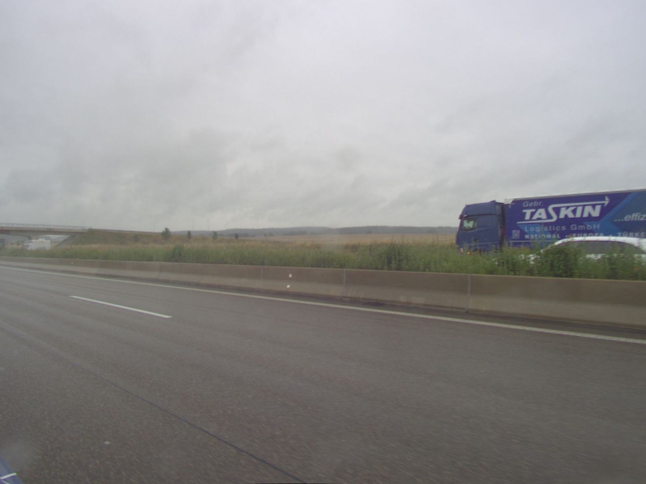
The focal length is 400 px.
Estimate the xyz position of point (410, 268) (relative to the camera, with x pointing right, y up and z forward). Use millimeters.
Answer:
(2249, -656, 10699)

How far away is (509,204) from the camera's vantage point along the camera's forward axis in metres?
23.4

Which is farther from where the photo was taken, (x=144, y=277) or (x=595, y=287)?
(x=144, y=277)

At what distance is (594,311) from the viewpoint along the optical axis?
26.2ft

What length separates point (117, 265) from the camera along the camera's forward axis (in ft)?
69.0

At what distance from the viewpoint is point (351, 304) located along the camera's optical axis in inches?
440

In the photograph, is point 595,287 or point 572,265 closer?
point 595,287

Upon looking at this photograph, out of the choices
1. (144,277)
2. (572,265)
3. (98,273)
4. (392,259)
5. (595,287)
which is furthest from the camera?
(98,273)

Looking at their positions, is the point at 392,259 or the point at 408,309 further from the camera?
the point at 392,259

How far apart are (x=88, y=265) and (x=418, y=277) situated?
21267 millimetres

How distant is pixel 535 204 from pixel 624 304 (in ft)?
53.6

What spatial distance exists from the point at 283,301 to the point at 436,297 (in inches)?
162

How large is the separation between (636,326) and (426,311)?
3.85 m

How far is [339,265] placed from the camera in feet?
40.1

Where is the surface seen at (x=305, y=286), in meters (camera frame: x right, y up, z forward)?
(-0.54, -1.36, 12.47)

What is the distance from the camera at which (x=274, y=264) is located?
1395cm

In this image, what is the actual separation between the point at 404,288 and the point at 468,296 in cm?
158

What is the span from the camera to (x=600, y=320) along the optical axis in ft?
25.6

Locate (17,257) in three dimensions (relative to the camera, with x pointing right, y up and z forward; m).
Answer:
(-28.29, -1.36, 35.38)

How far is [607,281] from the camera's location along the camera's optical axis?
7870 millimetres

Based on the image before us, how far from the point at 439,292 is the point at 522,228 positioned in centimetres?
1552

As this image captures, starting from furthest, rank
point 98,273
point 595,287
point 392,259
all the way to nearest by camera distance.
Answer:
point 98,273 → point 392,259 → point 595,287

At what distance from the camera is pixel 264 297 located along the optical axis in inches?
526
